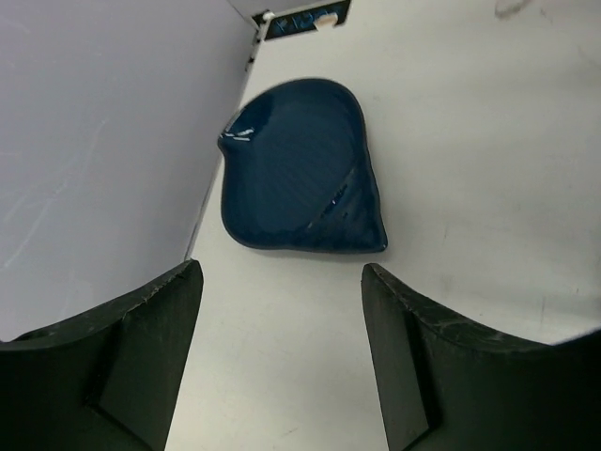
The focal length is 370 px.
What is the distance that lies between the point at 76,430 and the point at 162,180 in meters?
0.372

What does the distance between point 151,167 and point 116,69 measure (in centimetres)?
10.1

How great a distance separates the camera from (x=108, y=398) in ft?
0.252

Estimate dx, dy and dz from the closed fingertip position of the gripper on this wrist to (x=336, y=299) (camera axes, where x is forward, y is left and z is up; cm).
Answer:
(14.7, -4.0, -4.0)

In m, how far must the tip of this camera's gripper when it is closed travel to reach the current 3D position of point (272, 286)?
0.188

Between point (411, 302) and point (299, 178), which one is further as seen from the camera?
point (299, 178)

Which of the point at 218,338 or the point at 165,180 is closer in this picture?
the point at 218,338

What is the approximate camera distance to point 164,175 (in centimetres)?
41.4

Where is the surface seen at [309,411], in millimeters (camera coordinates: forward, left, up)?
(281, -12, -140)

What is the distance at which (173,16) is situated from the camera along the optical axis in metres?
0.397

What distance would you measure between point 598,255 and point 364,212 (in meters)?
0.142

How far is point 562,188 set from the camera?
23.3 centimetres

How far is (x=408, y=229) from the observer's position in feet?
0.921

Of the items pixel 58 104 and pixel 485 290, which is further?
pixel 58 104

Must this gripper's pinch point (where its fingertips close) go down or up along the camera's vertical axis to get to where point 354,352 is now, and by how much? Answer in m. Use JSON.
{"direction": "down", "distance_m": 0.076}

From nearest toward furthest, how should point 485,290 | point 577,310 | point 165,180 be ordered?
point 577,310, point 485,290, point 165,180

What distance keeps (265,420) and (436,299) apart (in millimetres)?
168

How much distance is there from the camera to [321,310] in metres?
0.301

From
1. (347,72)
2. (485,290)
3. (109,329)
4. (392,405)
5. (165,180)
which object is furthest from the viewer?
(165,180)

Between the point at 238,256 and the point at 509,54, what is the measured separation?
11.23 inches

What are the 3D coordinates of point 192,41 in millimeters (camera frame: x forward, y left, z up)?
(422, 116, 216)

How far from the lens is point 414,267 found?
0.270 metres

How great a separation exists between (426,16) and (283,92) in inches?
5.73

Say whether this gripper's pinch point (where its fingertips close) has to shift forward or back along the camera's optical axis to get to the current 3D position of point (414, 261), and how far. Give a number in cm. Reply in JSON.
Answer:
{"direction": "forward", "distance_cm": 12.2}

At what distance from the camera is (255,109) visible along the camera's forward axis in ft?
1.186

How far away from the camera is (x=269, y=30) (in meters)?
0.442

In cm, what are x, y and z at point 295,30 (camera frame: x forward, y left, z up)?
(41.8, -0.2, 22.6)
